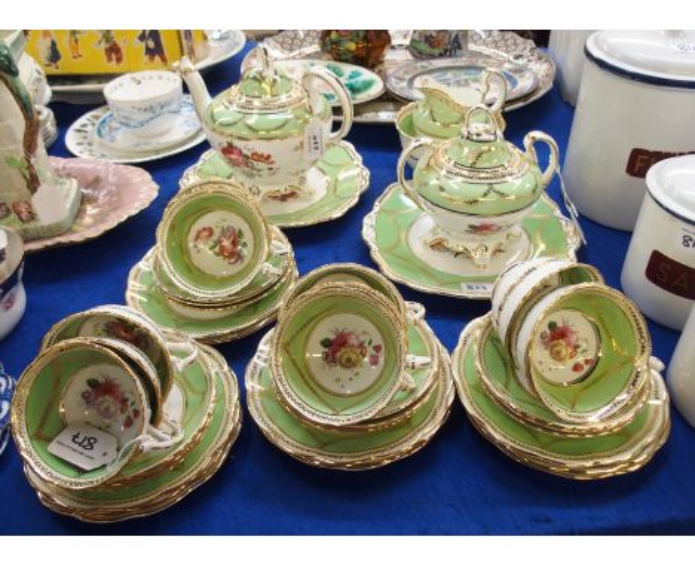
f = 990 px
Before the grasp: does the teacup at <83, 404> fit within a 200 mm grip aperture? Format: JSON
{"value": true}
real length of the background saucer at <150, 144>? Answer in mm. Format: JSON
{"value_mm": 122}
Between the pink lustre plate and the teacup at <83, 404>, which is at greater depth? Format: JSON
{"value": "pink lustre plate"}
